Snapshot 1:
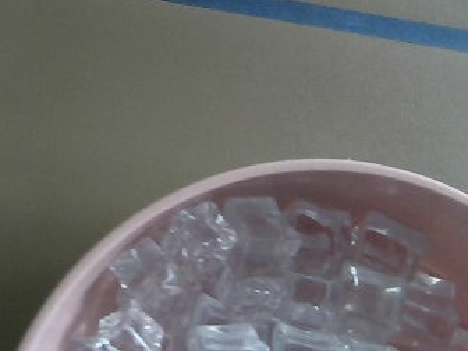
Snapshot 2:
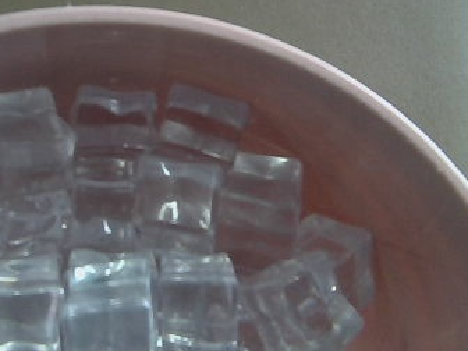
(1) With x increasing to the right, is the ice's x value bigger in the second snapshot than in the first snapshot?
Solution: No
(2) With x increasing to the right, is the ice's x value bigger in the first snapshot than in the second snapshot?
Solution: Yes
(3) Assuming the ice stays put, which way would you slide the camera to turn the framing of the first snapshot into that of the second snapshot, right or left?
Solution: Right
